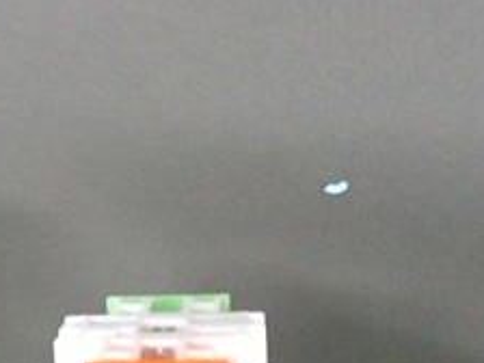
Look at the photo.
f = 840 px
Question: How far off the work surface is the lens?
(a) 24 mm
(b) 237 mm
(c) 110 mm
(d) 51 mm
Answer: b

